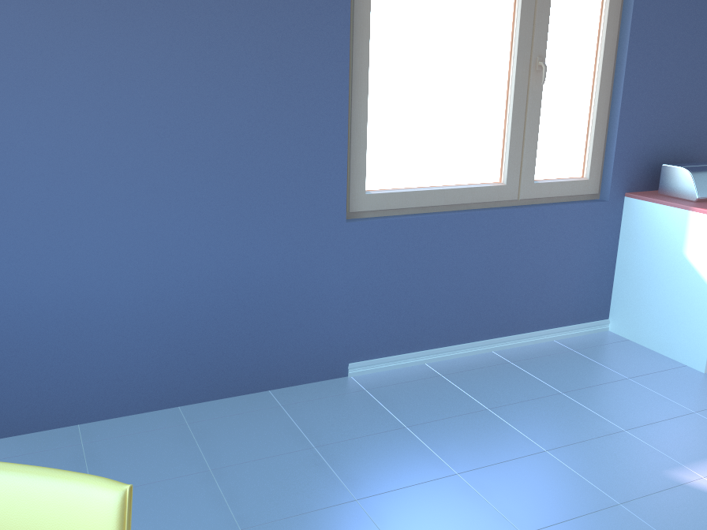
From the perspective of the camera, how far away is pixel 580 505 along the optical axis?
2277 millimetres

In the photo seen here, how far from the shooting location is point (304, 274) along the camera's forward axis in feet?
9.64

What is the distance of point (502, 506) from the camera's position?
2.26 meters

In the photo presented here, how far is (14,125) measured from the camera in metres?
2.32

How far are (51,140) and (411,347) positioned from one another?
1785 millimetres

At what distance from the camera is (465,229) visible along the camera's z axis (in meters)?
3.24

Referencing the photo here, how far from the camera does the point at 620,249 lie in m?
3.69

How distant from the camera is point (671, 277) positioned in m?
3.42

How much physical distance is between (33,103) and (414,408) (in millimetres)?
1834

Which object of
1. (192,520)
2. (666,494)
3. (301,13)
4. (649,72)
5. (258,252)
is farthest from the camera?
(649,72)

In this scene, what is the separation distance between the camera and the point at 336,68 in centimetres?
277

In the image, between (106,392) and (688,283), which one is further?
(688,283)

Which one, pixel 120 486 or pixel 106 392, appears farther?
pixel 106 392

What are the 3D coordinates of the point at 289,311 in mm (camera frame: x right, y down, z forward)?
(-269, 195, 2952)

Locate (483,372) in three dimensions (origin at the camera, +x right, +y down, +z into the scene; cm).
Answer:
(60, 50, 325)

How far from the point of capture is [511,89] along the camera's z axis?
322 cm

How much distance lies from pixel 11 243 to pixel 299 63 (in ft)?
4.08

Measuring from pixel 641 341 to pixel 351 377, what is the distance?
1.56 m

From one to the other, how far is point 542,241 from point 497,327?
48cm

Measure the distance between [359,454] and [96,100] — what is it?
156 centimetres

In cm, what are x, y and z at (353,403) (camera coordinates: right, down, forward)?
(0, 58, 292)

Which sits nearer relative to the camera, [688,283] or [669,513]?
[669,513]

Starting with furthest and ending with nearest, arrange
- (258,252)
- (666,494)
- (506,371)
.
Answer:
(506,371), (258,252), (666,494)
